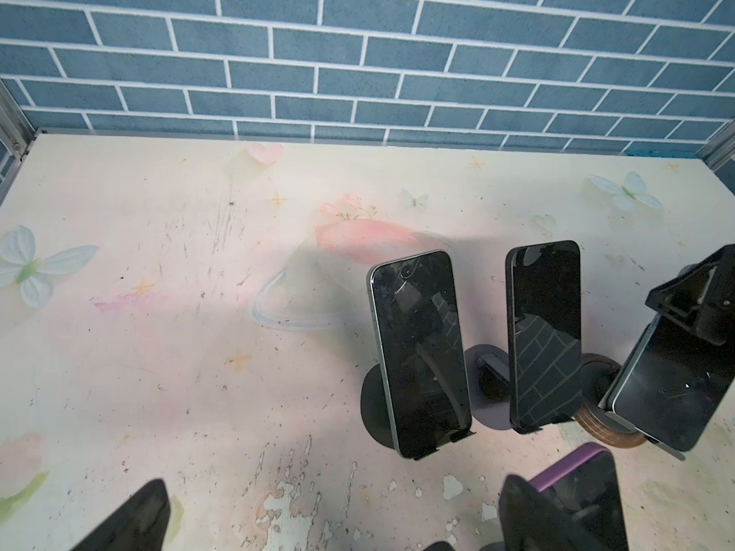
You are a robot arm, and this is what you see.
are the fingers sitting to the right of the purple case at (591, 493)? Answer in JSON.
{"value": false}

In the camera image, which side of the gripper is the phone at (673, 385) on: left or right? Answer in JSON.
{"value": "right"}

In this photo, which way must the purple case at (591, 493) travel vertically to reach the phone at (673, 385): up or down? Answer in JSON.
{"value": "up"}

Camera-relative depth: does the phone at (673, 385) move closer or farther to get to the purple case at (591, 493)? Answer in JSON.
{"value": "closer"}

